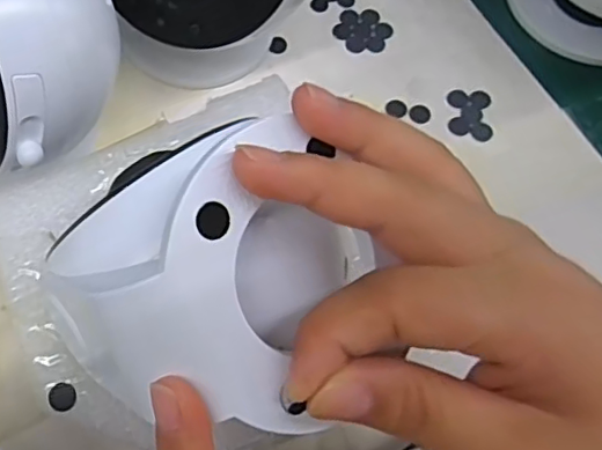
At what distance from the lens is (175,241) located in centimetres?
16.2

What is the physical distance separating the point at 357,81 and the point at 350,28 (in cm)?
3.4

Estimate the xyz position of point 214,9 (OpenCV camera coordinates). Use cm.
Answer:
(-3.8, -9.4, 27.4)

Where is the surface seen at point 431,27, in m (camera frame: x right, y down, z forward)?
(0.067, -0.110, 0.375)

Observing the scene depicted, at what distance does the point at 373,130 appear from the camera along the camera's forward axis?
0.183 metres

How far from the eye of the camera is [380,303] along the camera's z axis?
6.71 inches

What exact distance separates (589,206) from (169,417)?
0.260m

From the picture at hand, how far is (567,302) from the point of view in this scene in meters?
0.179

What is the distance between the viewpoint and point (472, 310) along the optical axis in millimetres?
171

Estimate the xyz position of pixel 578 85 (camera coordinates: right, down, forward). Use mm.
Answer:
(135, -75, 376)

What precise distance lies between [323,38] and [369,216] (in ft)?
0.688

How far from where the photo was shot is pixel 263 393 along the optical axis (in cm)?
17.9

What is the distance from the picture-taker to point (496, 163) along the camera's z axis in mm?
355

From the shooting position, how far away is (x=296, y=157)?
0.167 metres

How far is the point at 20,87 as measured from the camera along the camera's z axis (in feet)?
0.658
